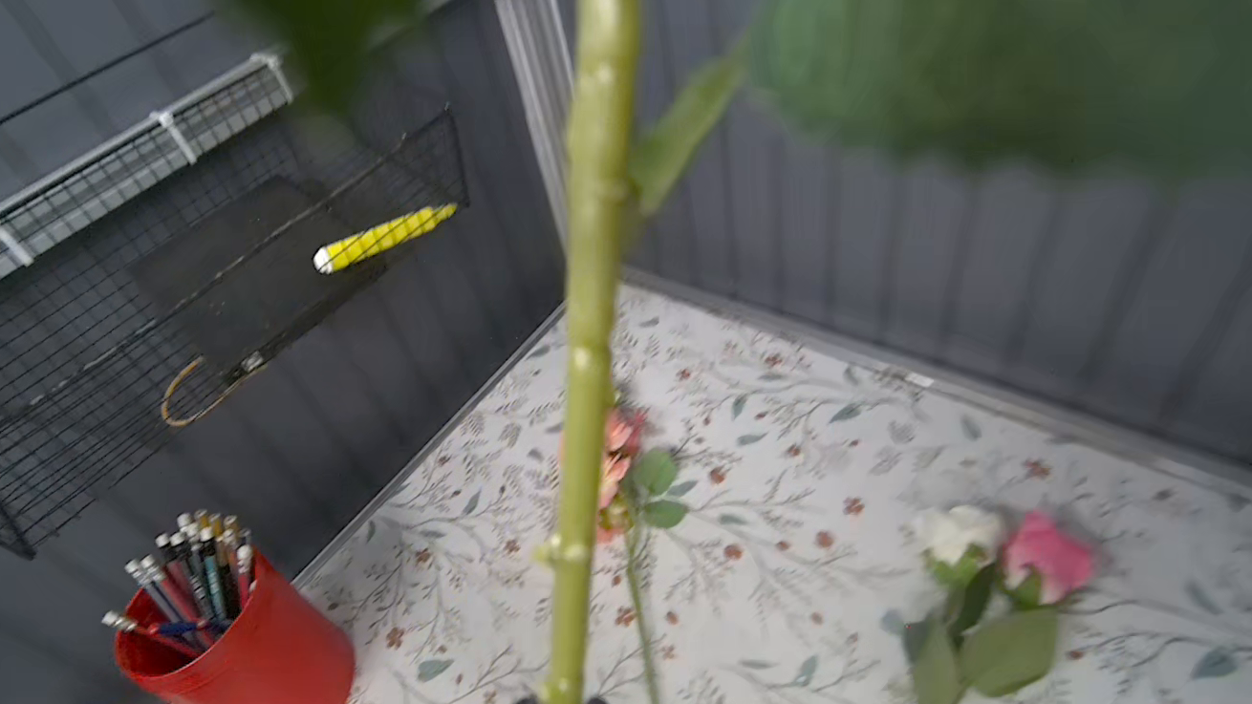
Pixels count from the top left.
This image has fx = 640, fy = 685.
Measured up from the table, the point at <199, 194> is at 0.324 metres.
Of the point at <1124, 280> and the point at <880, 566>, the point at <1124, 280> is higher.
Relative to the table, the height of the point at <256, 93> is 0.364 metres.
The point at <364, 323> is 0.135 metres above the table.
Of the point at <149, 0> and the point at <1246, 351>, the point at <149, 0> is higher.
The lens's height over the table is 0.511 metres.
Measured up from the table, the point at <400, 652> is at 0.000 metres.
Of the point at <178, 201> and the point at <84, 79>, the point at <178, 201> is lower.
